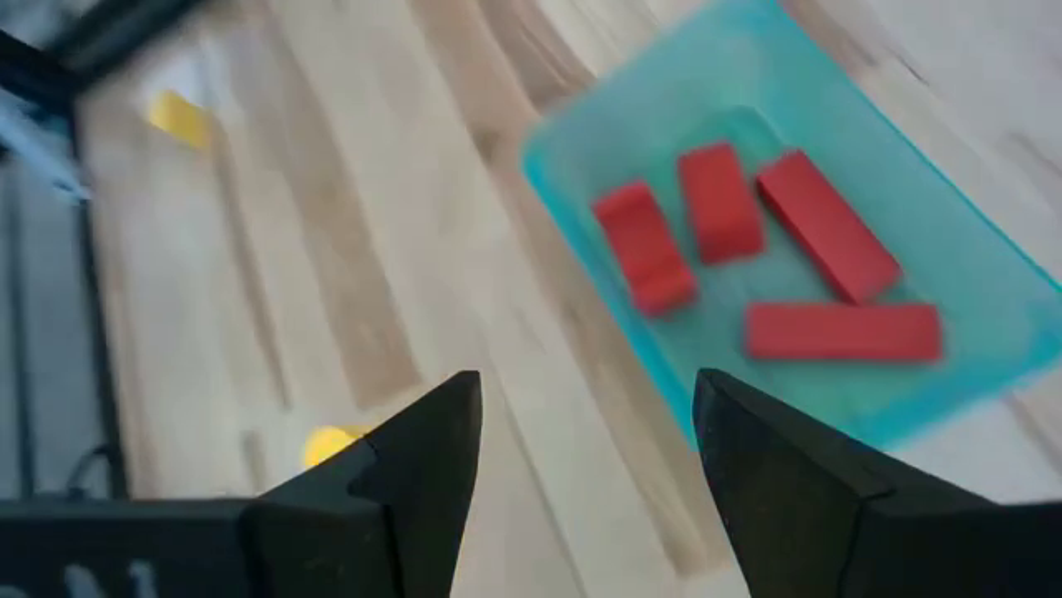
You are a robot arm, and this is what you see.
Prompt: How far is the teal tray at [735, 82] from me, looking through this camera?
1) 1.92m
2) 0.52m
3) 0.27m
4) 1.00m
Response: 3)

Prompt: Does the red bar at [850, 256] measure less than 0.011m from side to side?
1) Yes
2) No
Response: 2)

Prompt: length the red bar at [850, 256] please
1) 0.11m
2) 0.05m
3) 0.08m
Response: 3)

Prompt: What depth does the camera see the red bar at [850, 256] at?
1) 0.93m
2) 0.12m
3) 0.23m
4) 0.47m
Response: 3)

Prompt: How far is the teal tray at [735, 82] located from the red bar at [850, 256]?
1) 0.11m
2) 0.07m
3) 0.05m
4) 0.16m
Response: 1)

